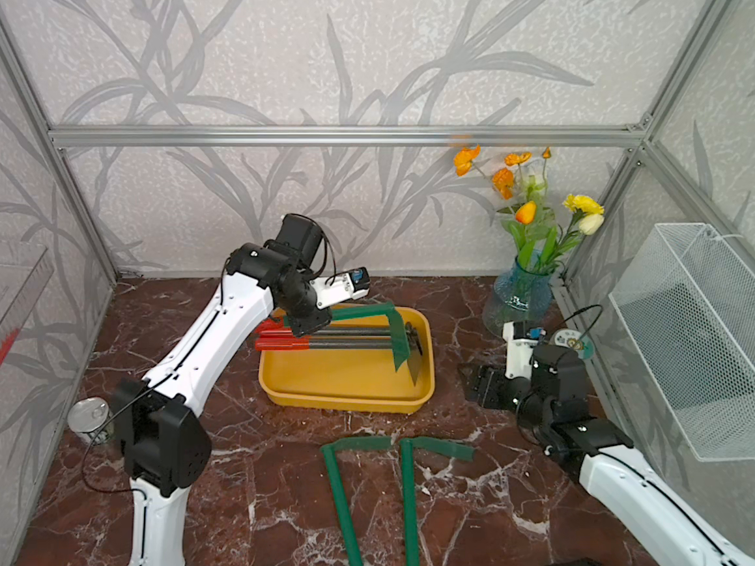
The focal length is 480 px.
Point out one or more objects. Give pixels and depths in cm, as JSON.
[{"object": "tin can", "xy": [90, 417], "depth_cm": 91.9}, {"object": "artificial flower bouquet", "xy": [541, 238], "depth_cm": 95.8}]
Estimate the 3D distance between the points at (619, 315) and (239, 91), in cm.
83.0
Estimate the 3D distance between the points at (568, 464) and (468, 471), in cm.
33.1
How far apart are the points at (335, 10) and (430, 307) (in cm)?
67.2
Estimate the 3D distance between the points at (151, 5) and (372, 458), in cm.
89.3
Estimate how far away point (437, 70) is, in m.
0.893
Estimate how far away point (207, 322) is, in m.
0.560
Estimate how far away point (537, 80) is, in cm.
90.8
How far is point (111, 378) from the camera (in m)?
1.045
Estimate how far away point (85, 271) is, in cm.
115.1
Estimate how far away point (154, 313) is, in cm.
116.2
